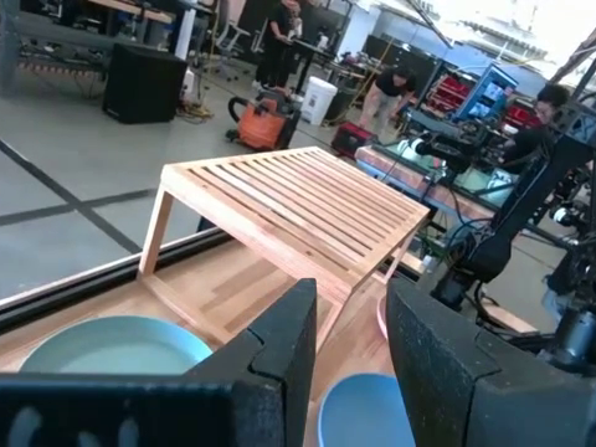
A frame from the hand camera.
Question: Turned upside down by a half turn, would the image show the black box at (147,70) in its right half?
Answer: yes

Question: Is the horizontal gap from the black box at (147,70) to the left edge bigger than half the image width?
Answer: no

